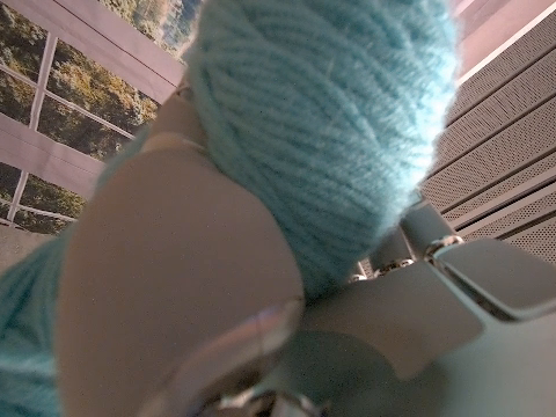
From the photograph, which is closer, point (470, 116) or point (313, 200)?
point (313, 200)

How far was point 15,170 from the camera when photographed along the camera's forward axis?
71.7cm

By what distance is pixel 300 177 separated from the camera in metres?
0.071

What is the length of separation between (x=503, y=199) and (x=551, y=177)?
0.157 metres

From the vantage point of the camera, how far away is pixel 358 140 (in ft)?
0.236

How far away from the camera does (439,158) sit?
3.997 ft

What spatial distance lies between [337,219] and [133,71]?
59.6 cm

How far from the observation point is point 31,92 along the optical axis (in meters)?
0.568

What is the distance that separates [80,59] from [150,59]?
0.122 meters

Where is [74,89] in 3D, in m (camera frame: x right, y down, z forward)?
(-0.397, -0.215, 0.563)

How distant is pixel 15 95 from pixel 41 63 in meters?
0.104

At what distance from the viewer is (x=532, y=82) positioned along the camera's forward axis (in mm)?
1009

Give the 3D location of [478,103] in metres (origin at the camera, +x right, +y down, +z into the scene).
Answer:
(0.977, -0.468, 1.162)

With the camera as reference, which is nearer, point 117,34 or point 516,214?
point 117,34

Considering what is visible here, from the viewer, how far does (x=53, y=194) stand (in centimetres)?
77.2

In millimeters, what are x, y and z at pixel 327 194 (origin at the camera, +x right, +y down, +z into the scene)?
(14, -4, 72)

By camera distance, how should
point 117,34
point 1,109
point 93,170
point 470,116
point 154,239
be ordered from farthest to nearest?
point 470,116
point 93,170
point 1,109
point 117,34
point 154,239

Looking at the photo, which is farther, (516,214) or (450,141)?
(450,141)

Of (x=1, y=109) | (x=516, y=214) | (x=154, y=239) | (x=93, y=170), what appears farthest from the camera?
(x=516, y=214)

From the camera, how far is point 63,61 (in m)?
0.525

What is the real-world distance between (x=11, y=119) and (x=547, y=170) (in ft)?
5.186

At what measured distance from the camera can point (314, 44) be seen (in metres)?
0.069

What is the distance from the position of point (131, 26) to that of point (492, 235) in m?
1.233
